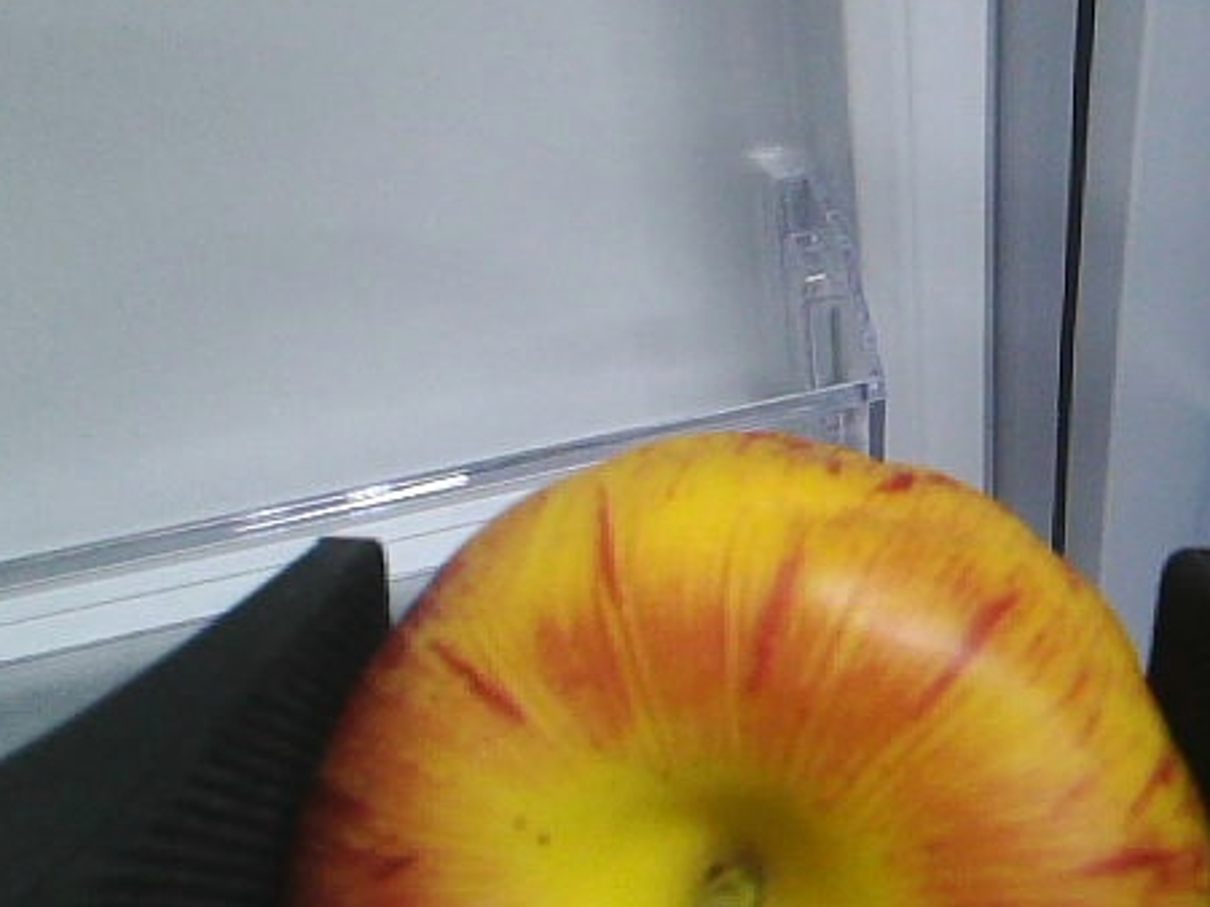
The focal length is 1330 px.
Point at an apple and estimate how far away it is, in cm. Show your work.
Position in the image: (757, 715)
Edges: (344, 715), (1157, 715)
Span in the image = 1157 − 344 = 813 px
True span ≈ 5.6 cm
Depth = focal length × true span / span in the image = 1330 × 5.6 / 813 = 9.2 cm
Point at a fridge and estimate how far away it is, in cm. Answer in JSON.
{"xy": [1101, 116], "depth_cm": 32.5}
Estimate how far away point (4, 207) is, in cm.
30.3
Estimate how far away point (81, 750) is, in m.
0.079
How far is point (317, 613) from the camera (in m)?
0.096
